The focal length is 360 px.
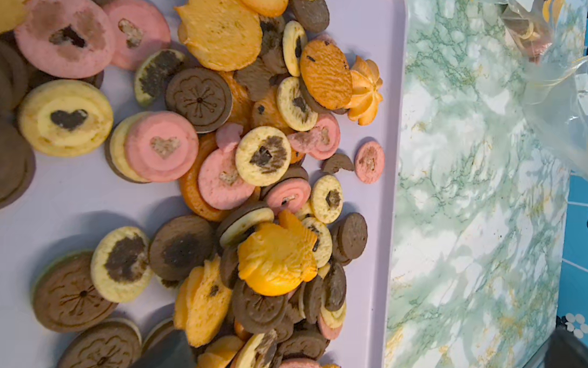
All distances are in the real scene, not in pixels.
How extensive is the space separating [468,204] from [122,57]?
36.3 cm

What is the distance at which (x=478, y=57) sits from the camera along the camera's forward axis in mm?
363

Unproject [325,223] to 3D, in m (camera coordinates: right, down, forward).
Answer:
(0.026, 0.026, 0.268)

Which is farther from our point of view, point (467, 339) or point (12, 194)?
point (467, 339)

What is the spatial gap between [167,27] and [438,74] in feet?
0.812

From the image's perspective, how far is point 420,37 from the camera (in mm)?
302

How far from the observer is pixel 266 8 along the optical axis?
19.8 centimetres

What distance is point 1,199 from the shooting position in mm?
161

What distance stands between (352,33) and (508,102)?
0.288 meters

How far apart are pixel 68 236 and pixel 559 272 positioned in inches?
30.40

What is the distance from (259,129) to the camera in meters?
0.199

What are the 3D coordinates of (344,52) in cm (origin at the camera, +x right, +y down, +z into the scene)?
(3.7, -8.9, 25.2)

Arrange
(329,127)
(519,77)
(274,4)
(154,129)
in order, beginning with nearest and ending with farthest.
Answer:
(154,129) → (274,4) → (329,127) → (519,77)

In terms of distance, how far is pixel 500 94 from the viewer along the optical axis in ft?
1.332

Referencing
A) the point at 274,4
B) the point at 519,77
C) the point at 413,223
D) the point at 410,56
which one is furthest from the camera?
the point at 519,77

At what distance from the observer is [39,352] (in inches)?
7.40

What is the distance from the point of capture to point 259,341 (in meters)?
0.211

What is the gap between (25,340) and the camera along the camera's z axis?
184mm

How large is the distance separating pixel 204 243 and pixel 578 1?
69.8 cm

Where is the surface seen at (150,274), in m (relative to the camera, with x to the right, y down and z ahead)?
(-0.067, 0.039, 0.198)

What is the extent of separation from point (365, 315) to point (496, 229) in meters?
0.250

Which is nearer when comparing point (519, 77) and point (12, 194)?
point (12, 194)

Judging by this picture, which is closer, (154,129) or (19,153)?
(19,153)
